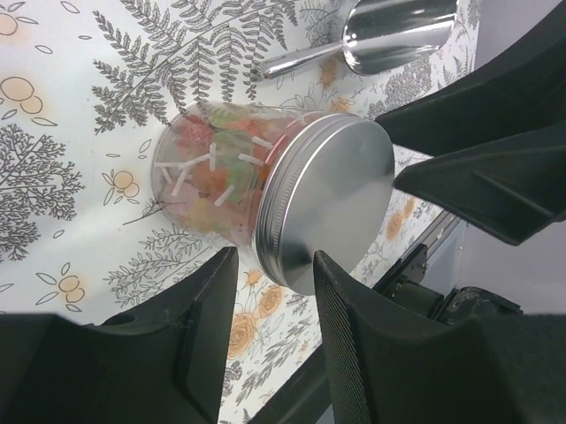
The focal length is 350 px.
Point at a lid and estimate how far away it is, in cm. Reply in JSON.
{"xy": [329, 185], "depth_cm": 14.3}
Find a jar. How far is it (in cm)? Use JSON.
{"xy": [289, 183], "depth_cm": 13.1}
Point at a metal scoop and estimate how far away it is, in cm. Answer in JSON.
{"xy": [387, 34], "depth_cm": 26.1}
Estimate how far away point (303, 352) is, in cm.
37.1
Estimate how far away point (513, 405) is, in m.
0.029
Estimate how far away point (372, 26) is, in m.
0.254
